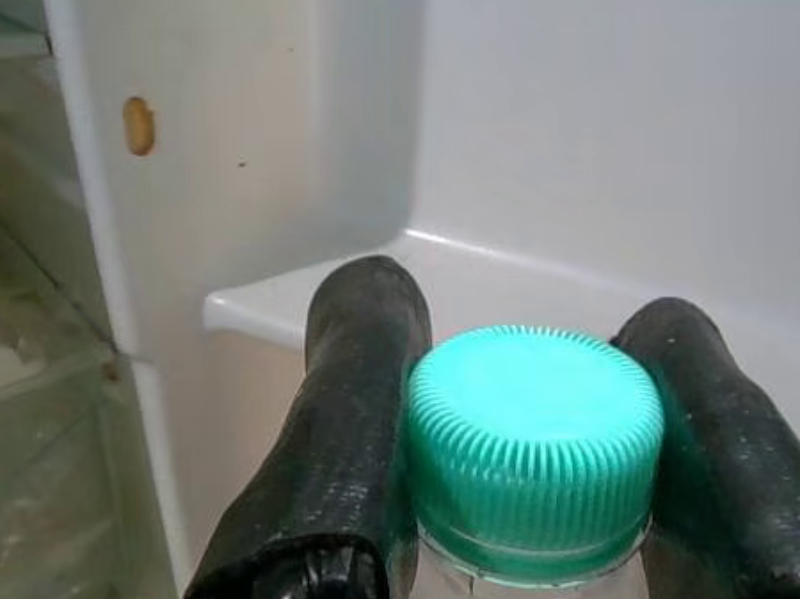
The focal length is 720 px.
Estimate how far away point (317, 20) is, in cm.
20.2
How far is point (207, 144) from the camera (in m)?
0.20
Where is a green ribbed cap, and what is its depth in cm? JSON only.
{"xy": [537, 423], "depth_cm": 7.1}
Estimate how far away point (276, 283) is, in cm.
21.7
